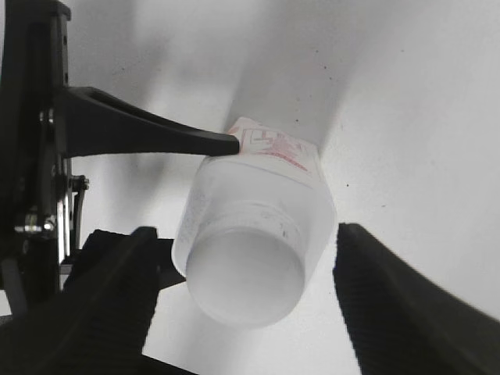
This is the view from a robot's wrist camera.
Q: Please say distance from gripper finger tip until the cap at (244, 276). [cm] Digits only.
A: 0.7
